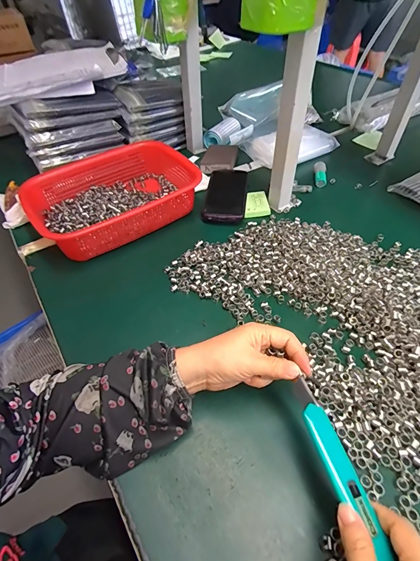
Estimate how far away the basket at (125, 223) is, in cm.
57.7
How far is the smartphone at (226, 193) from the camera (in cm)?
61.3
